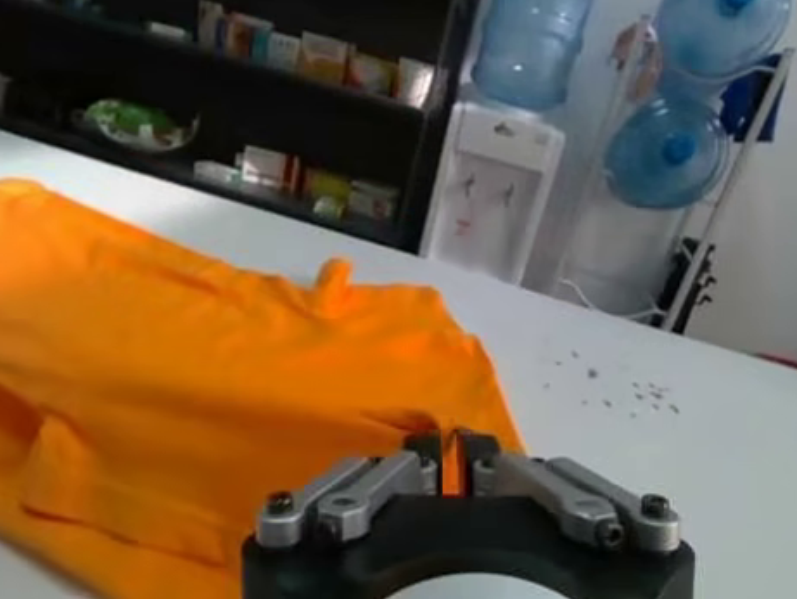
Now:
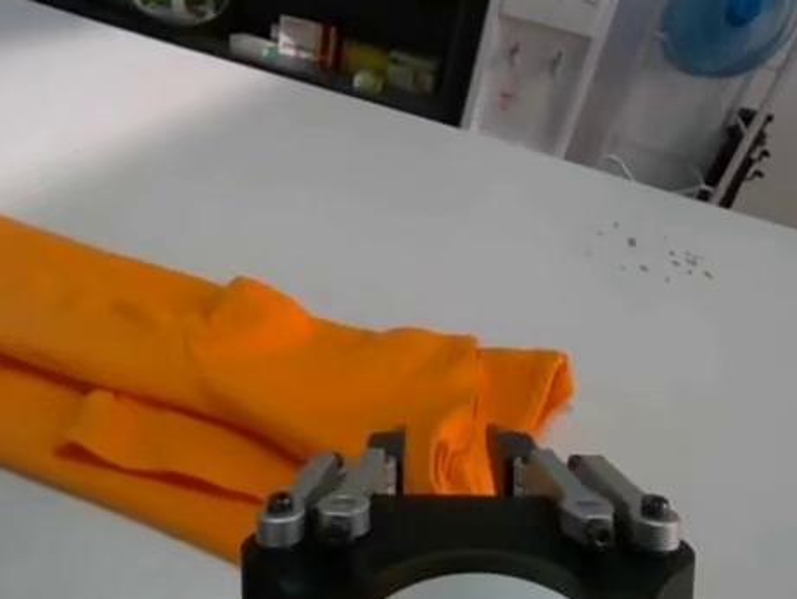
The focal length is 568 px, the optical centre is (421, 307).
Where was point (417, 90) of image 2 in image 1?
[377, 216]
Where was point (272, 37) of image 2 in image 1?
[236, 165]
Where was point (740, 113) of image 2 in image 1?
[685, 242]
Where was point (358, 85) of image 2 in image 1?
[319, 210]
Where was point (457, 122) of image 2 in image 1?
[415, 248]
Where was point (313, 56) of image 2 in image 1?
[276, 183]
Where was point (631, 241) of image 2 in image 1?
[592, 372]
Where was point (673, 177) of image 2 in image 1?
[626, 302]
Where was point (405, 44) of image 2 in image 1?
[366, 174]
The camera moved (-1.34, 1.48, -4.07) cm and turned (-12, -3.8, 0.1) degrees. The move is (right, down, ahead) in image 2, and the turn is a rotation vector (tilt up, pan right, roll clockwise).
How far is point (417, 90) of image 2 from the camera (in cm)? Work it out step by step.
In image 1: (377, 216)
Lens distortion: small
Without the rotation = (377, 216) rotated by (12, 3.8, -0.1) degrees = (413, 88)
Parallax in x = 413 - 417 = -4 px, too small to triangulate
Estimated depth ~ 180.1 cm
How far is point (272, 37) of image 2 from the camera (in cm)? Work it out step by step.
In image 1: (236, 165)
Lens distortion: small
Without the rotation = (236, 165) rotated by (12, 3.8, -0.1) degrees = (264, 34)
Parallax in x = 264 - 272 = -8 px, too small to triangulate
Estimated depth ~ 184.4 cm
